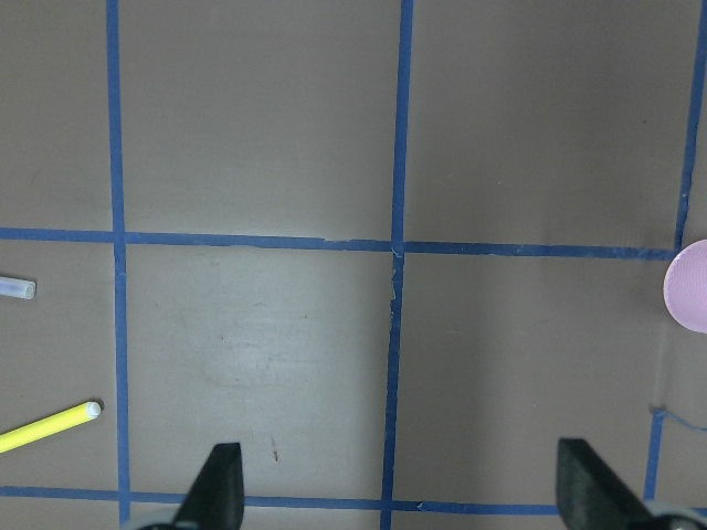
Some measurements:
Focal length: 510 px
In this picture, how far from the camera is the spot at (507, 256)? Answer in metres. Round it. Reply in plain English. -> Approximately 0.44 m.
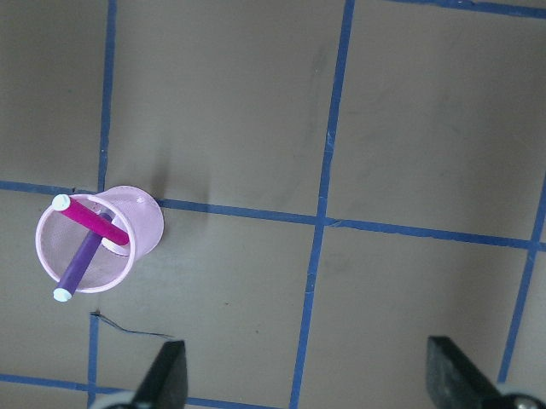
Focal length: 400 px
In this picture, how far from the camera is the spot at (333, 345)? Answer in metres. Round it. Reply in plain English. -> Approximately 0.46 m.
